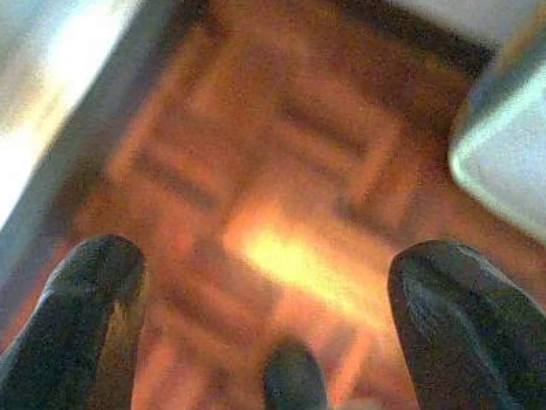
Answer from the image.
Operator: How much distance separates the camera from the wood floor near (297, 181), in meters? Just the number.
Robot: 0.697
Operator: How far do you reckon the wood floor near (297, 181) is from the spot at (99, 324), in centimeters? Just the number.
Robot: 63.1
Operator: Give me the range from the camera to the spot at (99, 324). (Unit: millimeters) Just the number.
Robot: 70
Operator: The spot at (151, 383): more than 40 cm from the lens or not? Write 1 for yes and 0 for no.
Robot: 1
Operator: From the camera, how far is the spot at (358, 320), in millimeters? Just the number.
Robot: 666
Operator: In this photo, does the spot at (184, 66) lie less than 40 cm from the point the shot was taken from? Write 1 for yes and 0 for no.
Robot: 0
